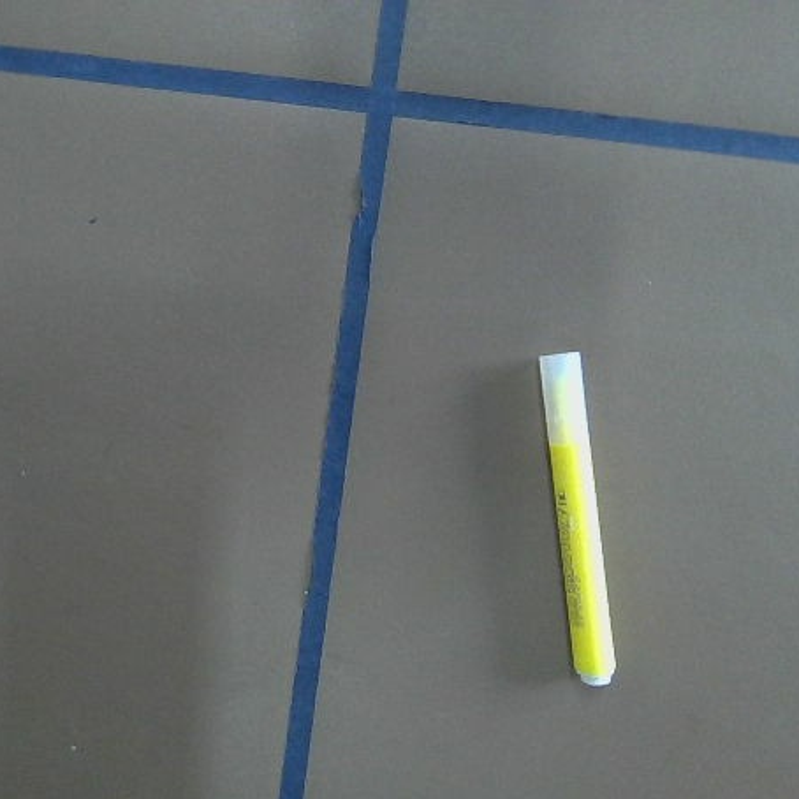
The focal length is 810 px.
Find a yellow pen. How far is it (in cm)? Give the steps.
Location: (564, 386)
Edges: (558, 355), (596, 685)
Span in the image = √((596 - 558)² + (685 - 355)²) = 332 px
True span ≈ 13.4 cm
Depth = focal length · true span / span in the image = 810 · 13.4 / 332 = 32.7 cm
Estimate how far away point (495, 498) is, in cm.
33.1
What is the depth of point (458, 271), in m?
0.327
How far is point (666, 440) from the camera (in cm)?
32.9
